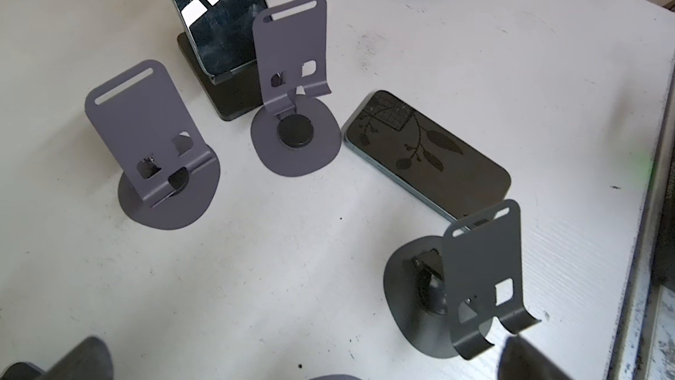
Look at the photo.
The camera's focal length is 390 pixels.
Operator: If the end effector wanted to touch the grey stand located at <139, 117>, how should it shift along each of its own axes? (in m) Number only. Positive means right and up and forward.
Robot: (-0.113, -0.021, 0.178)
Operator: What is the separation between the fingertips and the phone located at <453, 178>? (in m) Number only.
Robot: 0.287
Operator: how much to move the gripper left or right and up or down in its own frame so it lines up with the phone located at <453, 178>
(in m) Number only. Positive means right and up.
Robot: (0.132, -0.101)
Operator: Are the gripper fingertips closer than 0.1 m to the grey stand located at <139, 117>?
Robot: No.
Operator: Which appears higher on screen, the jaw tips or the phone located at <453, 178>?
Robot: The phone located at <453, 178>.
